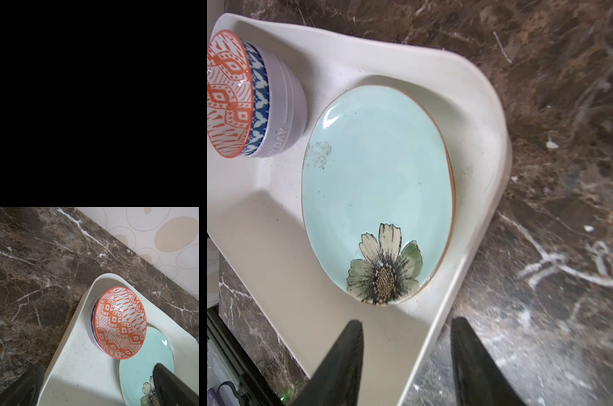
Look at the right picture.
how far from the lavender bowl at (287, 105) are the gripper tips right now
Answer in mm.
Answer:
240 mm in a straight line.
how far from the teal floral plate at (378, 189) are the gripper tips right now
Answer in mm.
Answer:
160 mm in a straight line.
